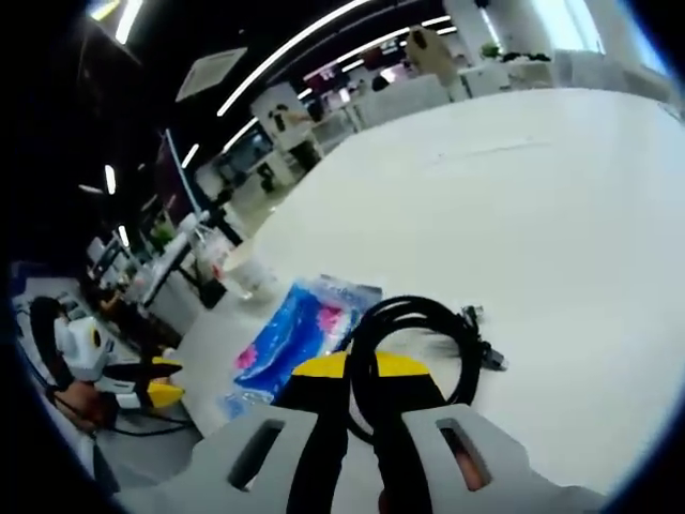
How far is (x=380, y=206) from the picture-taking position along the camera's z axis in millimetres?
373

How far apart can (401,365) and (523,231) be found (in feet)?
0.663

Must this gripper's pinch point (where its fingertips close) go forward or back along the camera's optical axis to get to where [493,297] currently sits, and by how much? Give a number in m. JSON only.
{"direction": "forward", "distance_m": 0.039}

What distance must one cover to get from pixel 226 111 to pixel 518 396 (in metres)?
5.055

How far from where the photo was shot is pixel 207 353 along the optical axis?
1.015 ft

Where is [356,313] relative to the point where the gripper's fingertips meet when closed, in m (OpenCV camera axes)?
(-0.007, 0.006, 0.090)

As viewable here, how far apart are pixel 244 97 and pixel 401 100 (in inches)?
155.59

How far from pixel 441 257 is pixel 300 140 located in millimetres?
3266

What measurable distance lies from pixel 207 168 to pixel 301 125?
2.459 meters

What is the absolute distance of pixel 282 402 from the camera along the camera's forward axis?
6.2 centimetres

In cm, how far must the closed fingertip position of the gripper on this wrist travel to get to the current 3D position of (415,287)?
10.8

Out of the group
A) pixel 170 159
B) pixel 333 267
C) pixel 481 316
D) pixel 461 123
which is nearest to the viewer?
pixel 481 316

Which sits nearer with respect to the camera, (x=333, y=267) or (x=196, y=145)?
(x=333, y=267)

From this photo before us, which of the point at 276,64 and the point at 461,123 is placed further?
the point at 276,64

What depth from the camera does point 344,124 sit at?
2528 millimetres

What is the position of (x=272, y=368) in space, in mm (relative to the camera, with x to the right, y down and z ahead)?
(-78, 114, 189)

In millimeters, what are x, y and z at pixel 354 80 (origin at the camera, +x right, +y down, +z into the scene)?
(30, -2683, 2845)

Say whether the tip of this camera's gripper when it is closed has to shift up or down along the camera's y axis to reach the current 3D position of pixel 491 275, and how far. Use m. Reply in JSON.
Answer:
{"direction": "up", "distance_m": 0.033}

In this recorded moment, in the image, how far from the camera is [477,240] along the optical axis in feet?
0.720

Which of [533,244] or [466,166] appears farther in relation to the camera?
[466,166]

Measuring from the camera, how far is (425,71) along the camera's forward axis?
187.7 centimetres

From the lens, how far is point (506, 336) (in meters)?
0.137

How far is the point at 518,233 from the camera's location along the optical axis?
19.4 cm

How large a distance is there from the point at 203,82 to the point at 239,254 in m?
4.215

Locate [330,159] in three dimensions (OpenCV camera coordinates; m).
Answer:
(-0.091, -0.372, 0.860)

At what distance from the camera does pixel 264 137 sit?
3.690 metres

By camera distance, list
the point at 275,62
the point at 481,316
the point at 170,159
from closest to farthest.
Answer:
1. the point at 481,316
2. the point at 170,159
3. the point at 275,62
